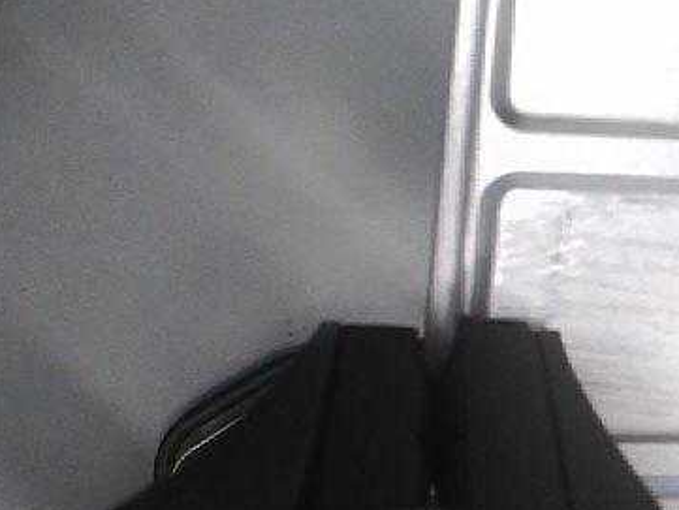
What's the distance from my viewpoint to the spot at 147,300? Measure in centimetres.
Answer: 95.9 centimetres
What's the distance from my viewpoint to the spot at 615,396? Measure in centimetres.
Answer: 14.1 centimetres
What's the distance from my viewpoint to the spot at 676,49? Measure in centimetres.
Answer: 12.6 centimetres
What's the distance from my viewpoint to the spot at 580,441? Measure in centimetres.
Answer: 9.2 centimetres
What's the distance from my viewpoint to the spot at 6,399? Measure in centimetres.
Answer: 98.3 centimetres
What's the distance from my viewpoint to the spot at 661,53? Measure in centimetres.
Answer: 12.6 centimetres
